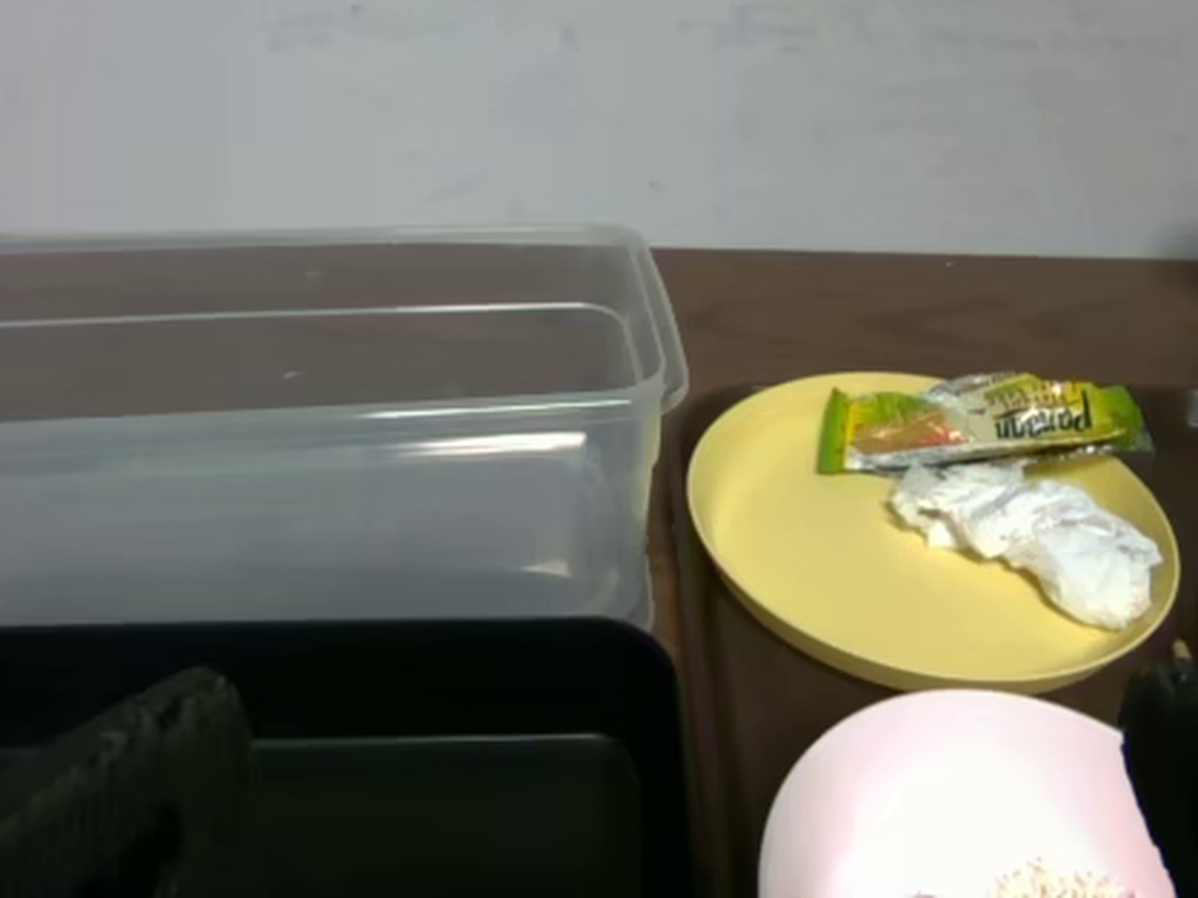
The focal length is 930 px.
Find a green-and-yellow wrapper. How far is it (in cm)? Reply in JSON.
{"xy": [999, 413], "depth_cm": 40.6}
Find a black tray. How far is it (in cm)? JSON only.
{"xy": [464, 742], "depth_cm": 28.0}
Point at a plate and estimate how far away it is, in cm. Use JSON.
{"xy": [910, 613], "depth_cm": 33.3}
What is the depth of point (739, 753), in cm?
28.2
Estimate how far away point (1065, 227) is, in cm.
62.1
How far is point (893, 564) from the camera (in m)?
0.353
